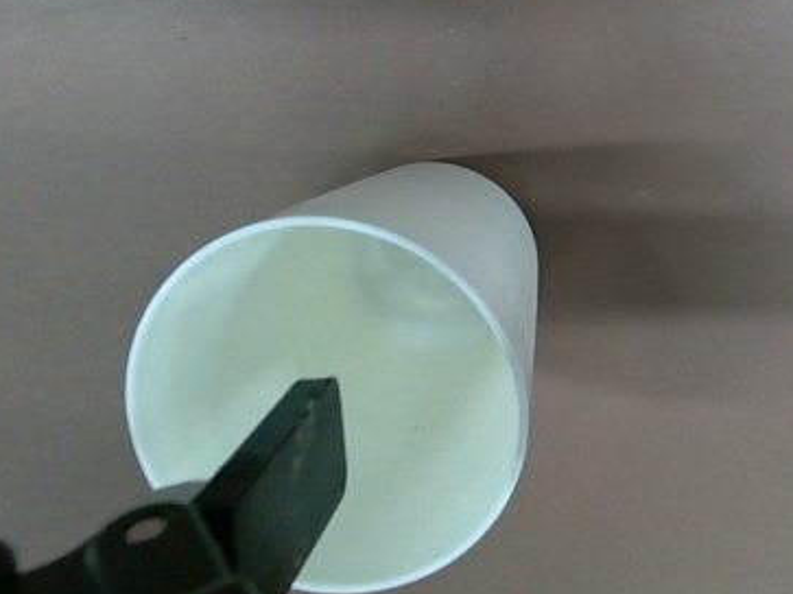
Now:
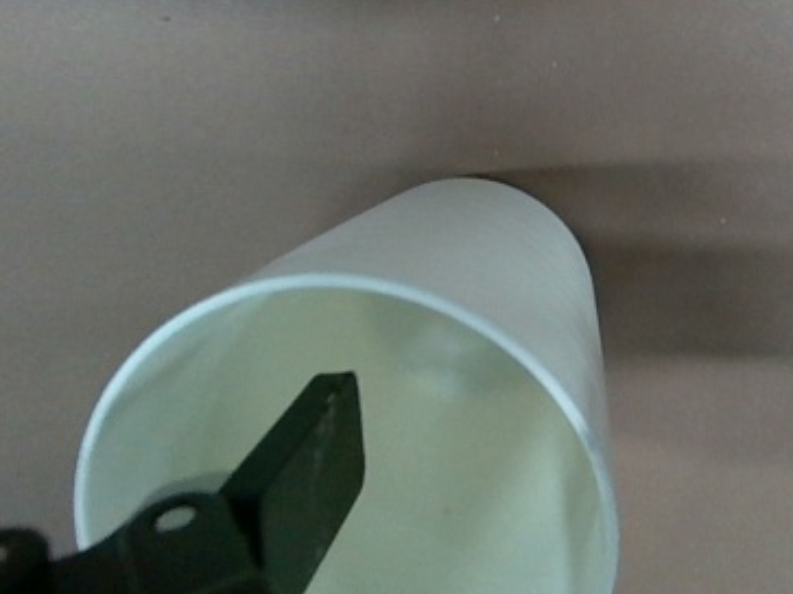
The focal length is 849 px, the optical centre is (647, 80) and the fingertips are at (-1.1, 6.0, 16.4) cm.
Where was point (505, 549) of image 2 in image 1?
[461, 450]
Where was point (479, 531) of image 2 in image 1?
[441, 436]
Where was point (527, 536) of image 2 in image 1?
[477, 440]
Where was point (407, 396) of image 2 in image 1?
[382, 335]
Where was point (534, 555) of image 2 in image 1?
[482, 454]
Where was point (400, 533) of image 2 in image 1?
[378, 444]
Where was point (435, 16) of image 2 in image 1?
[401, 30]
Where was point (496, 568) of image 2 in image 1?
[453, 459]
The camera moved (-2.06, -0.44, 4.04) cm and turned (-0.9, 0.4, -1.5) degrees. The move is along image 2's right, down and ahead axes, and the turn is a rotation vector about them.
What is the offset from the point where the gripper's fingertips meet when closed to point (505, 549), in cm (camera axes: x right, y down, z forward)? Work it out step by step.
In image 1: (461, 450)
Lens distortion: small
With the camera's turn undone = (461, 450) rotated by (0.9, -0.4, 1.5) degrees = (447, 430)
Shift in y = 430 - 549 = -119 px
Pixels from centre = 430 - 80 = 350 px
Depth = (focal length * move down - pixels from centre * move ahead) / shift = (849 * (-0.44) - 350 * 4.04) / (-119) = (-373.56 - 1414) / (-119) = -1787.56 / (-119) = 15.0 cm
Right of the camera = (x - centre x) * depth / focal length = (505 - 647) * 15.0 / 849 = -2.5 cm
Down from the camera = (y - centre y) * depth / focal length = (549 - 80) * 15.0 / 849 = 8.3 cm
From the fingertips = (right, down, depth) - fingertips = (-2.5, 8.3, 15.0) - (-1.1, 6.0, 16.4) = (-1.4, 2.3, -1.4) cm
Is that point where the fingertips would close? no
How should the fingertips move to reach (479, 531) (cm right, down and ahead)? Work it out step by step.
In image 1: (441, 436)
Lens distortion: small
With the camera's turn undone = (441, 436) rotated by (0.9, -0.4, 1.5) degrees = (427, 415)
Shift in y = 415 - 531 = -116 px
Pixels from centre = 415 - 80 = 335 px
Depth = (focal length * move down - pixels from centre * move ahead) / shift = (849 * (-0.44) - 335 * 4.04) / (-116) = (-373.56 - 1353.4) / (-116) = -1726.96 / (-116) = 14.9 cm
Right of the camera ≈ -3.0 cm
Down from the camera ≈ 8.1 cm
From the fingertips = (right, down, depth) - fingertips = (-3.0, 8.1, 14.9) - (-1.1, 6.0, 16.4) = (-1.9, 2.1, -1.5) cm
Is that point where the fingertips would close? maybe
